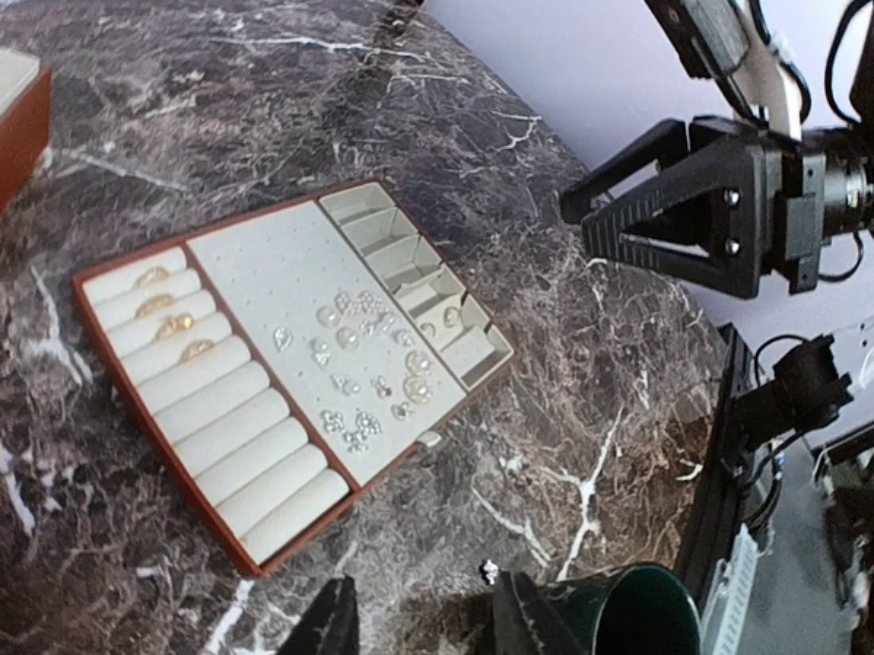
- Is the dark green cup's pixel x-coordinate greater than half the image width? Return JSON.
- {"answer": "yes"}
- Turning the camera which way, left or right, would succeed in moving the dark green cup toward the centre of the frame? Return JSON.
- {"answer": "right"}
